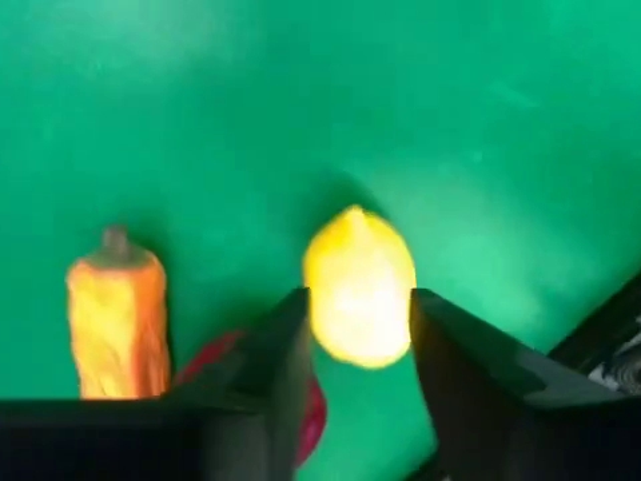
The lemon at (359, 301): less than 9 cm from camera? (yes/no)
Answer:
no
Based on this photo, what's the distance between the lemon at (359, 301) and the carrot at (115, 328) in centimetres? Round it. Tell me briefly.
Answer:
About 10 cm.
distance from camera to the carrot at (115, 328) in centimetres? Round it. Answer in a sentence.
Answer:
I'd say 18 cm.
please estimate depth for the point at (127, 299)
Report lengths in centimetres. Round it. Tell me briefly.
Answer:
Roughly 17 cm.
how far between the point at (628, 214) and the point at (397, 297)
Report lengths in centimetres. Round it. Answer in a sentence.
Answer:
My estimate is 13 cm.
